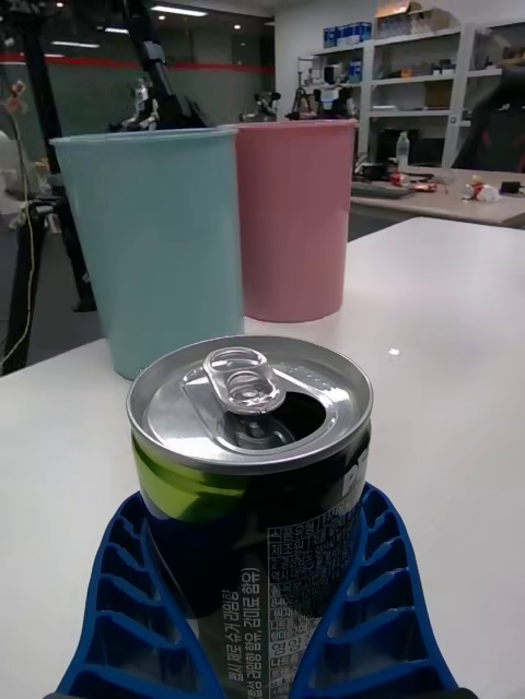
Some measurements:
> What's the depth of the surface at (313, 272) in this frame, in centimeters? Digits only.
51.2
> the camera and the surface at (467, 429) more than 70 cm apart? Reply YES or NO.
NO.
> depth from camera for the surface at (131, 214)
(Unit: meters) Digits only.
0.341
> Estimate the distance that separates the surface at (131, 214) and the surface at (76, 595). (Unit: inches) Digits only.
10.5
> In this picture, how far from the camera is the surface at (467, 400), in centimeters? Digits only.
38.2
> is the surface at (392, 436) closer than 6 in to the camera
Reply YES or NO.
NO.
